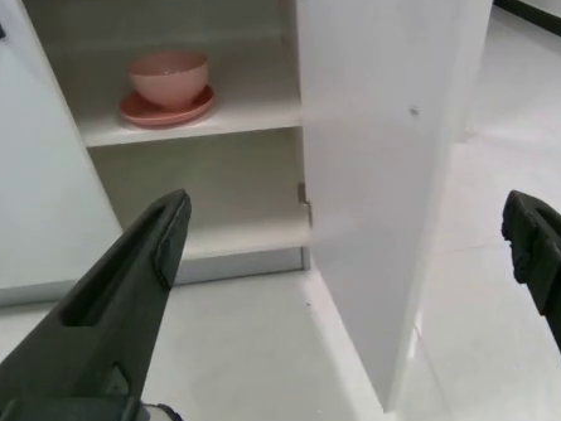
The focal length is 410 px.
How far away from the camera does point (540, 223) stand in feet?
0.33

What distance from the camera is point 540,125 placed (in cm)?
134.8

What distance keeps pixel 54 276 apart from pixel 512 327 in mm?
929

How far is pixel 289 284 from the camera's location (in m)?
0.94

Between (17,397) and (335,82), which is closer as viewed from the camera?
(17,397)

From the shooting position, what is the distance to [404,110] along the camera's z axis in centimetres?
36.5

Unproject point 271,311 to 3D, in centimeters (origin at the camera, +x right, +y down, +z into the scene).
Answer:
(-1.5, 21.9, 88.6)

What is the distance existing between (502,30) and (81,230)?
2.20m

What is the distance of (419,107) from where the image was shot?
33.7 centimetres

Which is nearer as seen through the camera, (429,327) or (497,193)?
(429,327)

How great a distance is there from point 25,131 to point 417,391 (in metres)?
0.79

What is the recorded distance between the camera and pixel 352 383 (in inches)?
29.44

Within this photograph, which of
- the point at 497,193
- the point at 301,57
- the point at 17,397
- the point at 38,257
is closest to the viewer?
the point at 17,397

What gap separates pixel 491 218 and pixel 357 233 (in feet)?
2.13

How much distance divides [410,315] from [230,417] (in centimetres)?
43.6

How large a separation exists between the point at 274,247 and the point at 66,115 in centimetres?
44.1

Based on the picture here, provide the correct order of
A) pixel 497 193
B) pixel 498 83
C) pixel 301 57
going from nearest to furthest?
pixel 301 57
pixel 497 193
pixel 498 83

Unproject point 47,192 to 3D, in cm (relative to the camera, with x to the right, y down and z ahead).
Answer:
(-39.5, -3.1, 74.8)

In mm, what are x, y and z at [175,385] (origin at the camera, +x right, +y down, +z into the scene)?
(-191, 327, 788)

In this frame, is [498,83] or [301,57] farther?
[498,83]

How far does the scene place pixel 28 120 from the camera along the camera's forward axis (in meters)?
0.67

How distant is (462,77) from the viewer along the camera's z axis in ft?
0.93

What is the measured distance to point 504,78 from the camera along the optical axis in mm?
1632
